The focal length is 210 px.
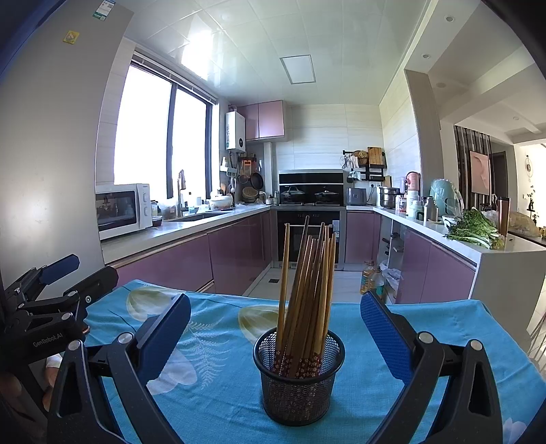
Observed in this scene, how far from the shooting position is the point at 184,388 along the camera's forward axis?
0.208 metres

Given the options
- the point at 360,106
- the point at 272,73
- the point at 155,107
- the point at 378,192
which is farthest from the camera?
the point at 360,106

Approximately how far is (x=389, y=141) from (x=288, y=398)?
9.420ft

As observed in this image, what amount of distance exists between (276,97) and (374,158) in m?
1.561

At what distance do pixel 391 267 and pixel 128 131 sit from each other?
2.390 m

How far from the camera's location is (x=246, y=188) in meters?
2.849

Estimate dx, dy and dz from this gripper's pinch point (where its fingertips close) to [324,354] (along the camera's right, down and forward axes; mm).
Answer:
(56, 96, 76)

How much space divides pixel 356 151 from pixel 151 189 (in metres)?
2.510

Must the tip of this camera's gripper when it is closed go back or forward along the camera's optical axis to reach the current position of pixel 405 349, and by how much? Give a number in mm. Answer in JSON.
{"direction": "back", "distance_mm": 69}

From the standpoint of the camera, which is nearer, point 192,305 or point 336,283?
point 192,305

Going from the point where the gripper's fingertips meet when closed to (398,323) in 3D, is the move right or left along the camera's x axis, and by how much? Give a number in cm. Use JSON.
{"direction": "right", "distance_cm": 5.3}

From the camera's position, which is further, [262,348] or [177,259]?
[177,259]

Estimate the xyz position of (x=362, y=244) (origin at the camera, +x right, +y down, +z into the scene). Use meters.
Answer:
(1.039, 0.086, 2.301)

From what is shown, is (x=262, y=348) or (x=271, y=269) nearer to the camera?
(x=262, y=348)

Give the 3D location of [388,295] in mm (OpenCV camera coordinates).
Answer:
(977, 500, 1546)

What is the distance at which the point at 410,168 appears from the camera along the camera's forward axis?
64.87 inches

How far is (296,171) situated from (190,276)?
2138mm

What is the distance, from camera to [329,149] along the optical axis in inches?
105.39

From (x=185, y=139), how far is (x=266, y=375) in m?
2.271

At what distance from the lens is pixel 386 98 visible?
76.68 inches

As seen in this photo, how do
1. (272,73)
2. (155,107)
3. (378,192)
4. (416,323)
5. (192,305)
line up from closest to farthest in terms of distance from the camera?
(416,323) → (192,305) → (155,107) → (272,73) → (378,192)

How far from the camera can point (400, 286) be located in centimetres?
129.1

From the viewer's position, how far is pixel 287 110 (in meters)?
2.632

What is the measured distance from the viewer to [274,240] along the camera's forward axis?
2.544 meters

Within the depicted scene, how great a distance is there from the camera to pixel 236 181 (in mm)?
2642

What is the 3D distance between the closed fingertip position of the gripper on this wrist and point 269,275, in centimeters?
229.7

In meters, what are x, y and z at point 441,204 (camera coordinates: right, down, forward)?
(1.278, -0.245, 1.204)
